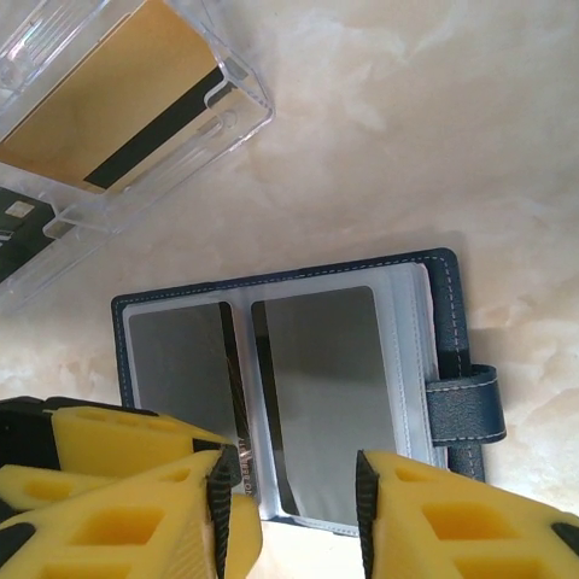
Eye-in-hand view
The in-plane displacement between the gripper axis and the shiny gold card at (104,101) amounts to 7.0 cm to the left and 6.1 cm up.
The shiny gold card at (104,101) lies ahead of the gripper tips, along the gripper axis, by 12.2 cm.
Moving straight along its axis, the tool tip reaches the level of the dark blue book-like card holder at (315,363) after 7.9 cm.
